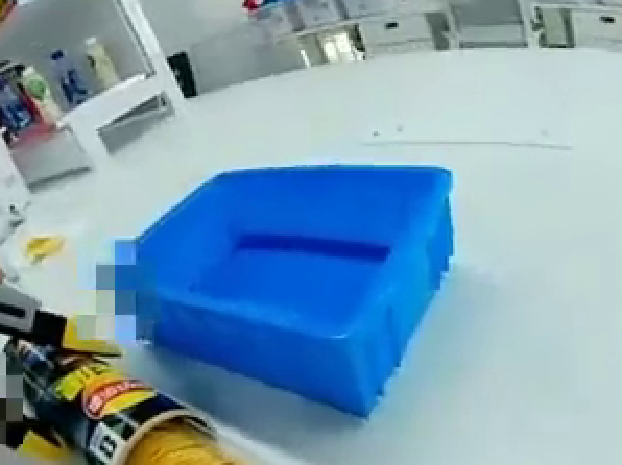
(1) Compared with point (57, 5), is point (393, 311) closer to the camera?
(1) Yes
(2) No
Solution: (1) Yes
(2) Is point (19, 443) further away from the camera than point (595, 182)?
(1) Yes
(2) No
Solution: (2) No
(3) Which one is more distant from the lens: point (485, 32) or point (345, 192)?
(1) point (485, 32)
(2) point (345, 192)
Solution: (1) point (485, 32)
